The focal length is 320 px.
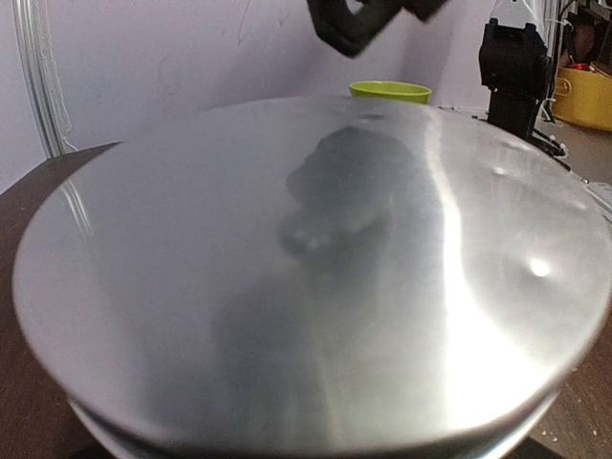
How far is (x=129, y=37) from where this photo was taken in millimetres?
420

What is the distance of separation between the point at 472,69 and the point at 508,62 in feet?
0.883

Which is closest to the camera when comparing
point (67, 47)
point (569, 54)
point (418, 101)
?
point (418, 101)

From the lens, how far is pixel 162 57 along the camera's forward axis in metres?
0.453

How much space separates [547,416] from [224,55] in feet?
1.930

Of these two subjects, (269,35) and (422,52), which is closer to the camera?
(269,35)

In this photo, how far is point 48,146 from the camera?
47.3 cm

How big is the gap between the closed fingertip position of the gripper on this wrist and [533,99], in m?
0.401

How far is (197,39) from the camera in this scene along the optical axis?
445 millimetres

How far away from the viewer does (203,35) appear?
0.443 metres

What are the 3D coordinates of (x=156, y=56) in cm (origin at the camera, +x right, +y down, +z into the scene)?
(-27.2, -31.4, 45.0)

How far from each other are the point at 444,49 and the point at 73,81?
2.293 feet

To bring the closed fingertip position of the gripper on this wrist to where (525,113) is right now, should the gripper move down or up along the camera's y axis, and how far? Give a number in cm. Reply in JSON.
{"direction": "up", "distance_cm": 20.8}

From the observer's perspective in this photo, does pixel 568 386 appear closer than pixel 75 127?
Yes

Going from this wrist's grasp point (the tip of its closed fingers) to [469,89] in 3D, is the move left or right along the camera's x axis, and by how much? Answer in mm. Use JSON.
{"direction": "right", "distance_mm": 304}

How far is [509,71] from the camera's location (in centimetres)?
29.4

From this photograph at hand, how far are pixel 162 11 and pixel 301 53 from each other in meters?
0.255

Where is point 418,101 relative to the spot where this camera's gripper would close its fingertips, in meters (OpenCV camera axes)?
(0.130, -0.225, 0.271)

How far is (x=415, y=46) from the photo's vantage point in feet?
1.593

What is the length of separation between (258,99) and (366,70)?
0.196m

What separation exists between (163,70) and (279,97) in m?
0.214

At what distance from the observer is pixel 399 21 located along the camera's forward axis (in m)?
0.459

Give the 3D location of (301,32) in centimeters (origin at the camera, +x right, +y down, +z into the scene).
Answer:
(-2.0, -34.2, 46.0)

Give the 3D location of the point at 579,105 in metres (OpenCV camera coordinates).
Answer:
(0.557, -0.279, 0.475)

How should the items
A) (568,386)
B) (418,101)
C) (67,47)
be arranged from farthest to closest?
(67,47) → (418,101) → (568,386)

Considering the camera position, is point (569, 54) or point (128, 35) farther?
point (569, 54)

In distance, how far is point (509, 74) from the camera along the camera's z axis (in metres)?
0.297
